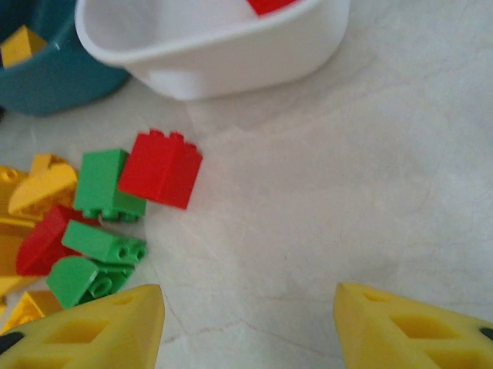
Which side of the red block located at x=163, y=164 needs a block so the yellow brick located at x=25, y=42 can't slide sideways into it, right or left, from the camera's view? left
If the red block located at x=163, y=164 is towed to the right on screen, is it being pulled toward the yellow brick located at x=25, y=42? no
